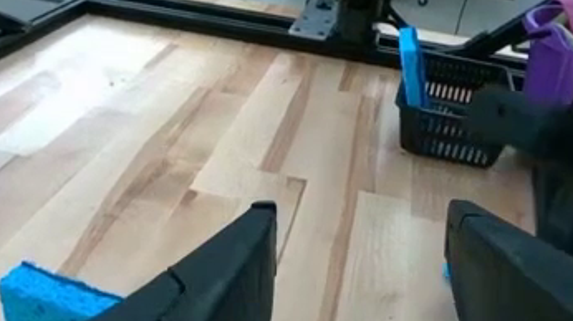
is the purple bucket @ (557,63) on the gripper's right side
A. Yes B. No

A.

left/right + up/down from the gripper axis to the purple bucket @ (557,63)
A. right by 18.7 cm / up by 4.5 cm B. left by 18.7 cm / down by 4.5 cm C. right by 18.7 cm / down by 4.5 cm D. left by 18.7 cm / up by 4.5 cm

C.

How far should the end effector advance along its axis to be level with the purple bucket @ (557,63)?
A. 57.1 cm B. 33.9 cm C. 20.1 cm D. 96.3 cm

B.

